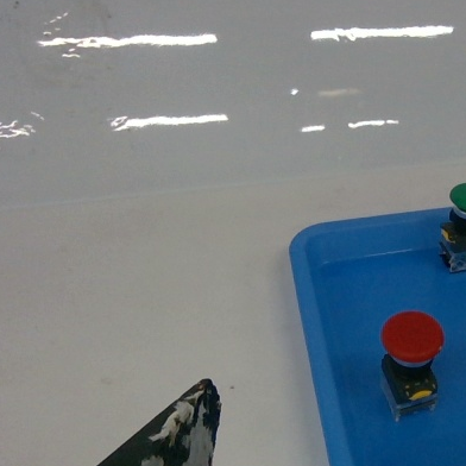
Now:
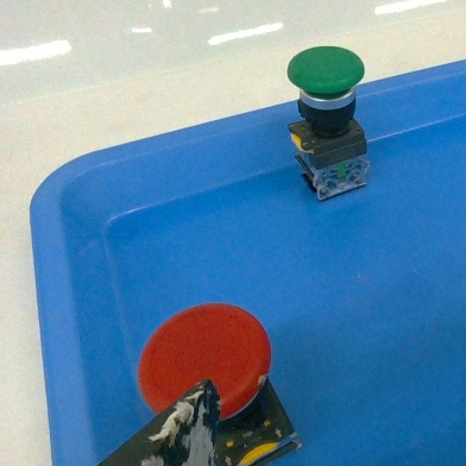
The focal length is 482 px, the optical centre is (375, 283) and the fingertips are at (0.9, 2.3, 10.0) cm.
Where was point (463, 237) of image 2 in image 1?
out of view
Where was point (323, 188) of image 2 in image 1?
[454, 265]
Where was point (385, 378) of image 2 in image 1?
out of view
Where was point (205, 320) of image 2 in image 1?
[412, 318]
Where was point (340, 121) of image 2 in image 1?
out of view
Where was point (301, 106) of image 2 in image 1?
[452, 215]
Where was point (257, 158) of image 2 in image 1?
[410, 240]
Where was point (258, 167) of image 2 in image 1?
[411, 246]
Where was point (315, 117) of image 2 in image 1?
[460, 222]
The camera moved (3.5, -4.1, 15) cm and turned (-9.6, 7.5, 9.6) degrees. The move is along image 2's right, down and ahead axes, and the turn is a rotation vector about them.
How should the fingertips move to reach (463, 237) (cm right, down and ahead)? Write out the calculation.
In image 1: out of view, so can't triangulate
Depth by eye ≈ 27.3 cm
Right of the camera = (x - centre x) * depth / focal length = (463 - 375) * 27.3 / 482 = 5.0 cm
Down from the camera = (y - centre y) * depth / focal length = (237 - 283) * 27.3 / 482 = -2.6 cm
From the fingertips = (right, down, depth) - fingertips = (5.0, -2.6, 27.3) - (0.9, 2.3, 10.0) = (4.1, -4.9, 17.3) cm
Is that point where the fingertips would close? no
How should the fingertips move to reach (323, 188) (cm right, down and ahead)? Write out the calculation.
In image 1: (454, 265)
Lens distortion: small
Without the rotation = (454, 265) rotated by (9.6, -7.5, -9.6) degrees = (380, 176)
Shift in x = 380 - 323 = 57 px
Pixels from centre = 380 - 375 = 5 px
Depth = (focal length * move right - pixels from centre * move ahead) / shift = (482 * 3.5 - 5 * 15) / 57 = (1687 - 75) / 57 = 1612 / 57 = 28.3 cm
Right of the camera = (x - centre x) * depth / focal length = (323 - 375) * 28.3 / 482 = -3.1 cm
Down from the camera = (y - centre y) * depth / focal length = (188 - 283) * 28.3 / 482 = -5.6 cm
From the fingertips = (right, down, depth) - fingertips = (-3.1, -5.6, 28.3) - (0.9, 2.3, 10.0) = (-4.0, -7.9, 18.3) cm
Is that point where the fingertips would close? no
